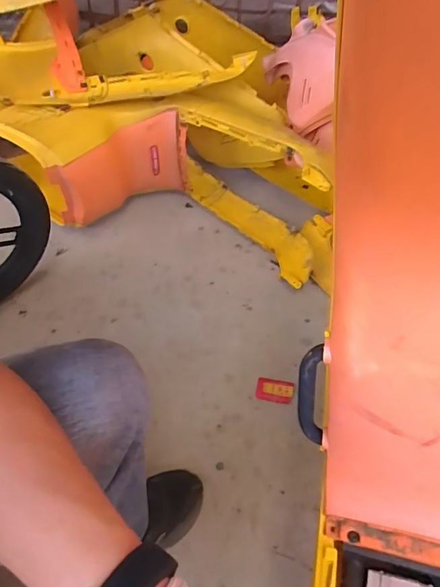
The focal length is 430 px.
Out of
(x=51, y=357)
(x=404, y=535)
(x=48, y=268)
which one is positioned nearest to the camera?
(x=51, y=357)

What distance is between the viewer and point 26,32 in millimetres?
1340

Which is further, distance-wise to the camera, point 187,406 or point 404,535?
point 187,406

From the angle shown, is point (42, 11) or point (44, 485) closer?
point (44, 485)

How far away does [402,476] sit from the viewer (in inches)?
18.03

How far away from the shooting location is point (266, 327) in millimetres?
959

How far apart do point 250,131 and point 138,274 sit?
42.2cm

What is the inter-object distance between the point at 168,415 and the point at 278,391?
0.222 metres

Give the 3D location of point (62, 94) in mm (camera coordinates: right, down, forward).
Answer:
(-382, -483, 1043)

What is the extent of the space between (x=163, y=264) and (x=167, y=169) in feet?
0.922

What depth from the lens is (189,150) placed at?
132.7 centimetres

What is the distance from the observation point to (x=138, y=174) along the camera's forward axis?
1156 mm

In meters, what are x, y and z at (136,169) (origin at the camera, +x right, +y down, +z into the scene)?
(-0.221, -0.328, 1.141)

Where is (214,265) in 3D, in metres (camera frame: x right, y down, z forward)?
(-0.013, -0.069, 1.065)

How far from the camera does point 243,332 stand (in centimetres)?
95.5

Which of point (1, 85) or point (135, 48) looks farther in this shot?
point (1, 85)

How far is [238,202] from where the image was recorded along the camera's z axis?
121.0 centimetres

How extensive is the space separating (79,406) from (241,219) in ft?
3.026

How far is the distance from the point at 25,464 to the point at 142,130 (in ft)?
3.119

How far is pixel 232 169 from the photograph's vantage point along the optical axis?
1293mm

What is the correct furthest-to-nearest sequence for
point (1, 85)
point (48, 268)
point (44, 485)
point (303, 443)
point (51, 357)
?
point (1, 85)
point (48, 268)
point (303, 443)
point (51, 357)
point (44, 485)

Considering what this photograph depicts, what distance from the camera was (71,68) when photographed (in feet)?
3.613

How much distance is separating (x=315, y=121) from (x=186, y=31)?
0.549 m
